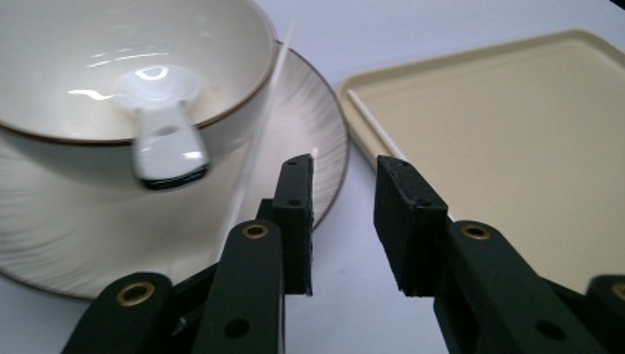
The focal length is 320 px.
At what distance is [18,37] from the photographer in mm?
135

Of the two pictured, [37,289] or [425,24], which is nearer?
[37,289]

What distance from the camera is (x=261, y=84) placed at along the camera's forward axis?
0.402 feet

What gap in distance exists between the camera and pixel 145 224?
15.3 centimetres

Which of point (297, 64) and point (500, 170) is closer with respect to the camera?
point (297, 64)

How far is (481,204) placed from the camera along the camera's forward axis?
20.7 centimetres

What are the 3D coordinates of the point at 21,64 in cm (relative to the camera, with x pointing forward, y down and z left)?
(13.8, -4.9, 12.6)

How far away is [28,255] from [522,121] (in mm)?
330

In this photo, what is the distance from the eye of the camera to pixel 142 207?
0.157 metres

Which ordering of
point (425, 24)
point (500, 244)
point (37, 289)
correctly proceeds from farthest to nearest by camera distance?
point (425, 24)
point (37, 289)
point (500, 244)

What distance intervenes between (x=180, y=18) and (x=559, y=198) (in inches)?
10.66

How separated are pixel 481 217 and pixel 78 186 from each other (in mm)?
226

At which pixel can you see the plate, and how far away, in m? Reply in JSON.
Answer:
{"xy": [310, 111], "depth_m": 0.201}

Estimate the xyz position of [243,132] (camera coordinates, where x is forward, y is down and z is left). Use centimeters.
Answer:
(13.0, -1.8, 2.8)

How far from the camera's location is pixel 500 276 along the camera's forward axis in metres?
0.058

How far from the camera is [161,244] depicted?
15.0 centimetres

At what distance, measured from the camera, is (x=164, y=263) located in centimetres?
14.5

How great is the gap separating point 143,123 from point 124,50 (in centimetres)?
9.8
